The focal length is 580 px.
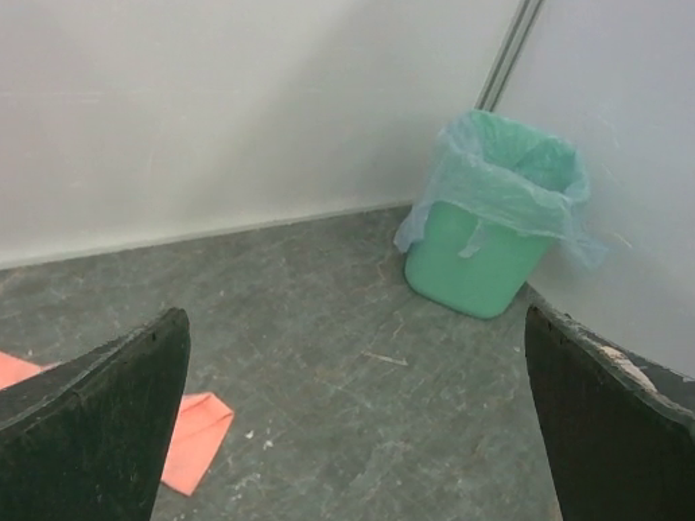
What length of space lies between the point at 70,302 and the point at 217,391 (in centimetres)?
23.2

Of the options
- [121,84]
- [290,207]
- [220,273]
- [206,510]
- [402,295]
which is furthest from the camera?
[290,207]

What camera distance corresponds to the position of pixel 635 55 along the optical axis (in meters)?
0.868

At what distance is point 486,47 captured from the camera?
40.47 inches

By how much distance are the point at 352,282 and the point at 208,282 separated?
22.6 cm

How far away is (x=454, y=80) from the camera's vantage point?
41.01 inches

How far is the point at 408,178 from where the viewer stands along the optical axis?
1.153 metres

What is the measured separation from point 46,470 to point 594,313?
1039 millimetres

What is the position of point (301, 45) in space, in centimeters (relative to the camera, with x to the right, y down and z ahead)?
(-6.6, -31.0, 82.8)

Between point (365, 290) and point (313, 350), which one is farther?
point (365, 290)

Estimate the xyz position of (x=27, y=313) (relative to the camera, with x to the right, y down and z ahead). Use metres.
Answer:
(-0.399, 0.065, 0.734)

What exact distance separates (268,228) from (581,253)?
509 millimetres

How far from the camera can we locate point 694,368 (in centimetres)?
87.8

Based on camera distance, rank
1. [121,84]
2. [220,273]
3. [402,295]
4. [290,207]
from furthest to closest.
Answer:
[290,207] > [402,295] > [220,273] > [121,84]

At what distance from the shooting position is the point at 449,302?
0.937 m

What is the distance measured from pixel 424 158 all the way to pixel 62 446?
1094 millimetres

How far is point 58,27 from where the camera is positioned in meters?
0.650

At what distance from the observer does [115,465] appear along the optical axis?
10.5 centimetres

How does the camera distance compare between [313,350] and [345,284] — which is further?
[345,284]

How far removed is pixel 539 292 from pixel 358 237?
348mm

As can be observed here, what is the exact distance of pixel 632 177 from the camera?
90.4 centimetres

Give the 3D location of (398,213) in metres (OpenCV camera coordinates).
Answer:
(0.098, -0.092, 1.124)
